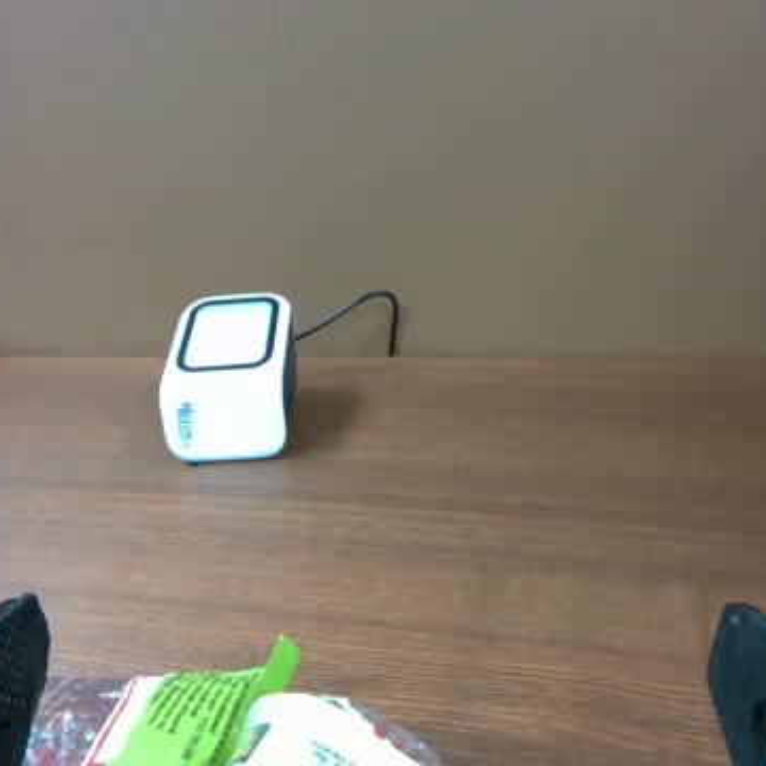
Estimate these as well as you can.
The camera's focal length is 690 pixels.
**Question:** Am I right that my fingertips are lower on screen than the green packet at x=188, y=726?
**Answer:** No.

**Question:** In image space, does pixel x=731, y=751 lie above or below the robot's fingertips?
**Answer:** Below.

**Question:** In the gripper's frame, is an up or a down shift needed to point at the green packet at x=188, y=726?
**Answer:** Down.

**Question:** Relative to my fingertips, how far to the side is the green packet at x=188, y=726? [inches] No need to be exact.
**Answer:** Left 3 inches.

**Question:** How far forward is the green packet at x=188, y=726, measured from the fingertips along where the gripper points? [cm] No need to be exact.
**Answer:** 11 centimetres.

